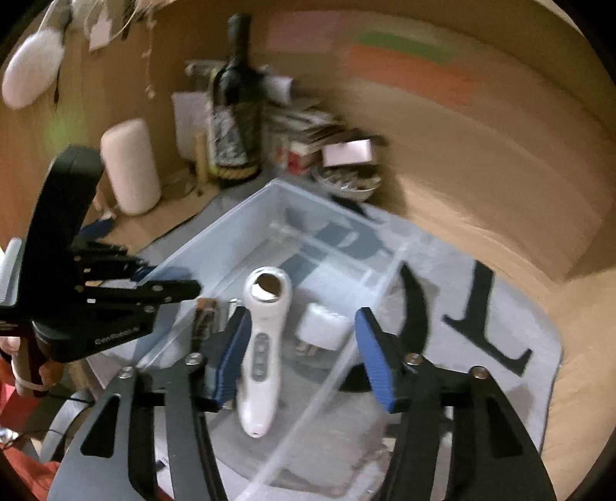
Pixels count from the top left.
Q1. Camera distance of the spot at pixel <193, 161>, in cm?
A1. ~42.2 cm.

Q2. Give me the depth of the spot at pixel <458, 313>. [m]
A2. ~0.246 m.

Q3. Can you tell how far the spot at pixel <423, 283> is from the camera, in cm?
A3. ~27.5 cm.

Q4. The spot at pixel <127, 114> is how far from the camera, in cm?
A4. ~26.2 cm.

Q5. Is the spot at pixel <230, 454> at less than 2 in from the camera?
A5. No.

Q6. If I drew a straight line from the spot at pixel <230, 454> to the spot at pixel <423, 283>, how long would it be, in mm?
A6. ~284 mm.

